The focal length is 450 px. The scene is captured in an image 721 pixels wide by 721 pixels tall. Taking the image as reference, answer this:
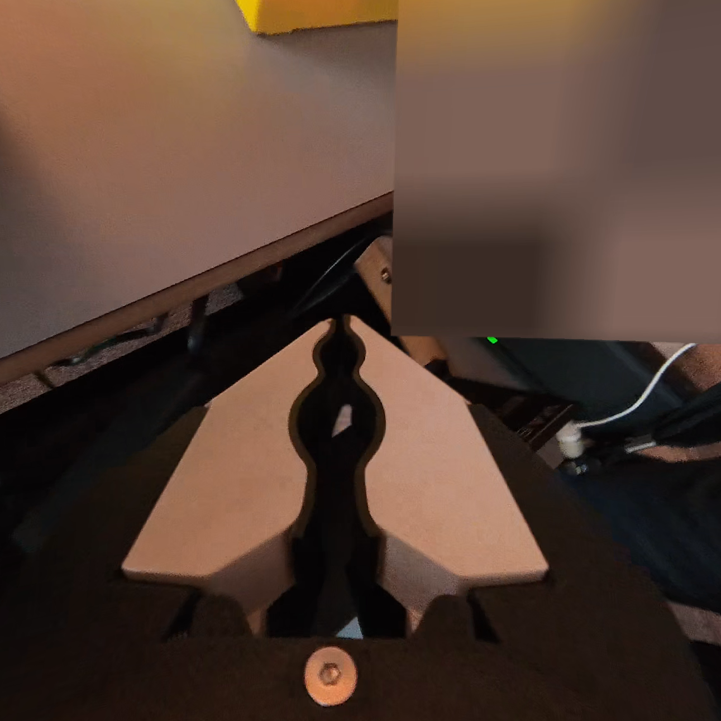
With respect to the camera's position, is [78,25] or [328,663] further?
[78,25]

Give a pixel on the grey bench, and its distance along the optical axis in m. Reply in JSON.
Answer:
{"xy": [87, 151], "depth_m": 0.195}

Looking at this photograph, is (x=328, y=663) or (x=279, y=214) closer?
(x=328, y=663)

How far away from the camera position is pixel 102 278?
186 millimetres

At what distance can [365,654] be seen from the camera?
2.04 inches

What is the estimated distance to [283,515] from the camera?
0.237 feet

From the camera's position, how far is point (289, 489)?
7.7cm

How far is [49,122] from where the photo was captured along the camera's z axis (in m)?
0.19

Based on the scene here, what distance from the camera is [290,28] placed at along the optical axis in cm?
25.0

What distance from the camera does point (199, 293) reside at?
0.712 feet

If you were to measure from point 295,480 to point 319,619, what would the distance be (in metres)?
0.14

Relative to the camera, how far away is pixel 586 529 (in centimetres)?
7.2

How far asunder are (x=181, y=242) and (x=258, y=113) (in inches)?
3.40

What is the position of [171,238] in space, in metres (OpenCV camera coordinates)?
(-0.087, -0.055, 0.201)

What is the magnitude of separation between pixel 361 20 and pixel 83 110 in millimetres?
171

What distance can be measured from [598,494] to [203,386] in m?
0.52

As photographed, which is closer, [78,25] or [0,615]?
[0,615]

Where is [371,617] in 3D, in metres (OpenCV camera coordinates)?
(0.004, 0.111, 0.194)
